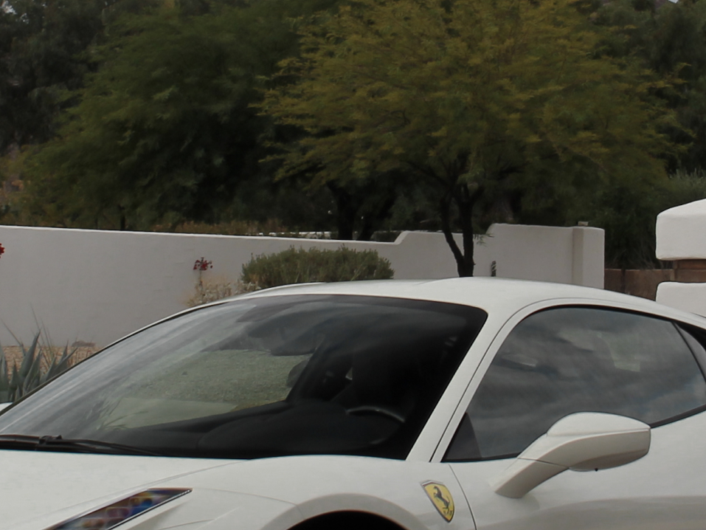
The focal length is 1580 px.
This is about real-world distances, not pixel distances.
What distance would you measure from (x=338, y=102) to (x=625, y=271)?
41.8ft

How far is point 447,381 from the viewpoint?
405cm

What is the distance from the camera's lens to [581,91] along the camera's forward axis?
25447 millimetres

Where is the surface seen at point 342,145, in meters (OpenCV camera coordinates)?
(-0.17, -1.89, 25.30)

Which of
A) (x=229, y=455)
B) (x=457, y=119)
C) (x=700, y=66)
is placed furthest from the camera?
(x=700, y=66)

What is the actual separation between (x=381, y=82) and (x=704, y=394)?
20.0 m

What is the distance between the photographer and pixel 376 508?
3.52m

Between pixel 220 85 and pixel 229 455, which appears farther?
pixel 220 85

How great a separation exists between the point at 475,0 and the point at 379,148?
8.97ft

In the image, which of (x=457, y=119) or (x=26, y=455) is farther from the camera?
(x=457, y=119)

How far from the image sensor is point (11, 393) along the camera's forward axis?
867cm

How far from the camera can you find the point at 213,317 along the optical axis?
4730mm

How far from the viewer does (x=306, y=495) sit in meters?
3.41

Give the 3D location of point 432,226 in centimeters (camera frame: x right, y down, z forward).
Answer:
(157, -75, 3168)

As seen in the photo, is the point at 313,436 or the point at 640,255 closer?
the point at 313,436

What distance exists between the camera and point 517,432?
13.5ft

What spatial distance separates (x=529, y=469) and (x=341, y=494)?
22.5 inches

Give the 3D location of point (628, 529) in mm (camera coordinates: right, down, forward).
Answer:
(705, 677, 4057)

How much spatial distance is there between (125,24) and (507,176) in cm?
903

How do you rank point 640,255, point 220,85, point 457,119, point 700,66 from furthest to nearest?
point 700,66, point 640,255, point 220,85, point 457,119

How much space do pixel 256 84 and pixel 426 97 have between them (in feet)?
17.4

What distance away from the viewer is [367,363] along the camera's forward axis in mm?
4217

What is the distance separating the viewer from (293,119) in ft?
86.3
